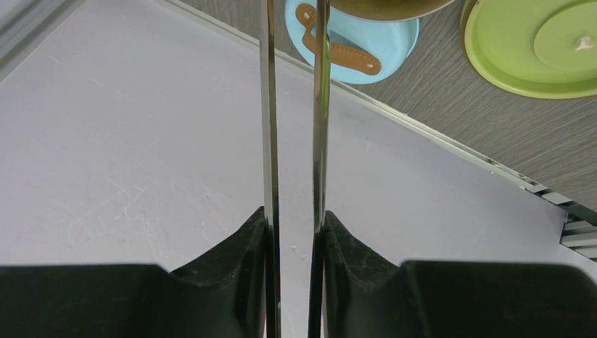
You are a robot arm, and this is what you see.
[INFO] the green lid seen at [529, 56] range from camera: 20.4 cm
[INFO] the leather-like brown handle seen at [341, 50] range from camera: 24.9 cm
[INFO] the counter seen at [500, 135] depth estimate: 29.3 cm
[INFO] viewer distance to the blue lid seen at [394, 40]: 23.1 cm
